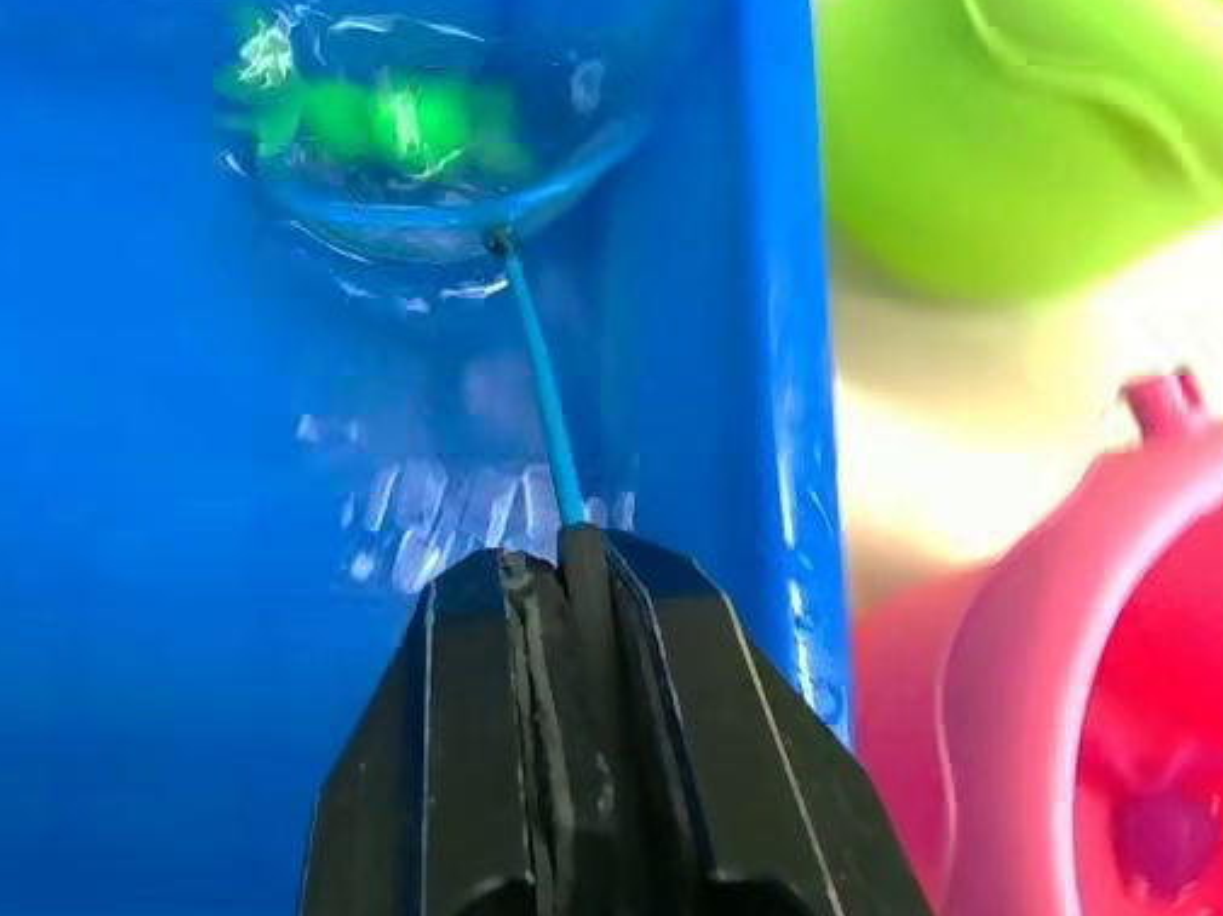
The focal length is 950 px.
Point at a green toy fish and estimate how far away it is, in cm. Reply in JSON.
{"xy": [432, 127], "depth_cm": 17.9}
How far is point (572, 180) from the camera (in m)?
0.164
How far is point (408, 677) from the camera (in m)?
0.069
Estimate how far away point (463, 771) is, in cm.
6.0
